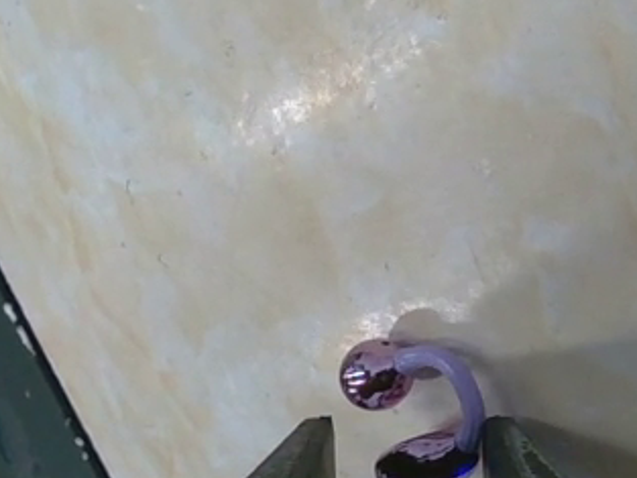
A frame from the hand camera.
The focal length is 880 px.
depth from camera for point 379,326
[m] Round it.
~0.16 meters
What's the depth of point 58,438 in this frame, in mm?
~301 millimeters
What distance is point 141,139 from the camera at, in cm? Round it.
~19 centimeters
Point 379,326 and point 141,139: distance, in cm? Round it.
~7 centimeters
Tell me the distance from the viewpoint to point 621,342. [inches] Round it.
~5 inches
